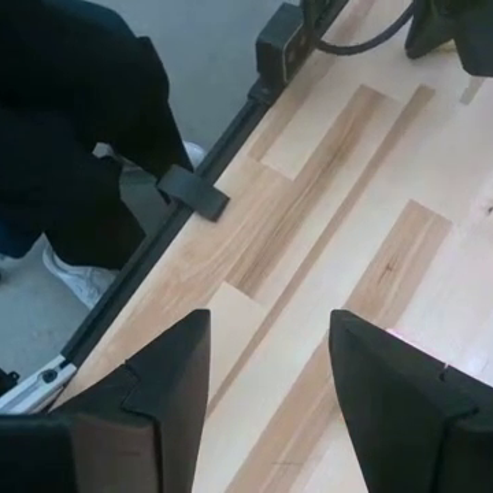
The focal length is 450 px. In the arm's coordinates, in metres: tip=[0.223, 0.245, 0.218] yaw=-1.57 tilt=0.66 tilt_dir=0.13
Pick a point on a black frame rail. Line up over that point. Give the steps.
Black frame rail: pixel (125, 286)
Spot straight below the gripper: (275, 365)
Gap right in the picture: about -0.120 m
Gap up in the picture: about 0.063 m
Picture right, in the arm's axes = (cos(yaw), sin(yaw)) = (cos(-1.57), sin(-1.57)) = (0.001, -1.000)
Picture up, in the arm's axes = (-sin(yaw), cos(yaw)) = (1.000, 0.001)
Move = gap right * picture right + gap up * picture up = -0.120 * (0.001, -1.000) + 0.063 * (1.000, 0.001) = (0.063, 0.120) m
Target = tip + move = (0.223, 0.245) + (0.063, 0.120) = (0.286, 0.365) m
Distance to move = sqrt(0.063^2 + 0.120^2) = 0.136 m
Lined up before the move (within 0.02 m)? 0.136 >= 0.02, so no
